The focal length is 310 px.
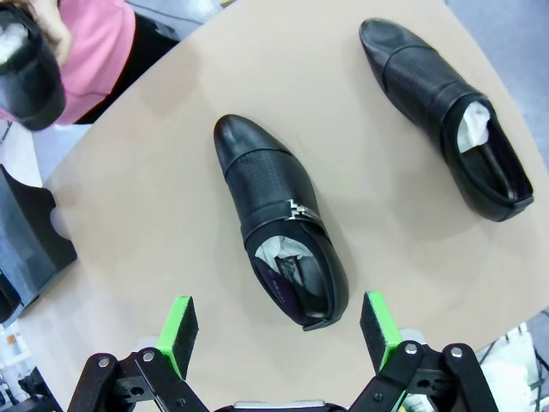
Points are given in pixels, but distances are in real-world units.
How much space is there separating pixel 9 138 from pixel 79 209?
2.529 metres

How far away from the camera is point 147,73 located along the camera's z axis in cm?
43.5

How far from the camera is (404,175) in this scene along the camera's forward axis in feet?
1.128

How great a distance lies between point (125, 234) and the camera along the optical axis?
1.535 ft

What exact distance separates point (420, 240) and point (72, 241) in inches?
23.21

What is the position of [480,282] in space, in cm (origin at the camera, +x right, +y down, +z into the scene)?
(25.8, 8.7, 32.4)

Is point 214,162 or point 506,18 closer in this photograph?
point 214,162

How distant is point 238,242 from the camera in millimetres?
411

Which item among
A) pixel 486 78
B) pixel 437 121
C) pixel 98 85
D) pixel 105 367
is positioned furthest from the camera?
pixel 98 85

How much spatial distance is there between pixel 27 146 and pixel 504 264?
279.9cm

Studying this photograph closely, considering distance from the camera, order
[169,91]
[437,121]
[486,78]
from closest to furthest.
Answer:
[437,121], [486,78], [169,91]

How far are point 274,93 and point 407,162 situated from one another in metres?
0.187

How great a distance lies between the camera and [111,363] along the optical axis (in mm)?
81

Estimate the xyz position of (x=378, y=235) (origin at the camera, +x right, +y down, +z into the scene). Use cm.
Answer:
(12.4, 2.7, 35.8)

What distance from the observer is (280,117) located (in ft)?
1.248

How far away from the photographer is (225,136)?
36.6 cm

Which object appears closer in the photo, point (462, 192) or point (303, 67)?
point (462, 192)

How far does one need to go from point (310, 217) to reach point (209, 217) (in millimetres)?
165

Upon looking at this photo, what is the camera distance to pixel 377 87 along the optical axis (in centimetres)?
34.3

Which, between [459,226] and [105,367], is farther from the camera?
[459,226]

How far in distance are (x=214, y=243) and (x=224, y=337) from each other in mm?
142

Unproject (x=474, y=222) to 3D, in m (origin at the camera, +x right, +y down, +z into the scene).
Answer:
(0.241, 0.011, 0.322)

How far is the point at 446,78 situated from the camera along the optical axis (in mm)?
255
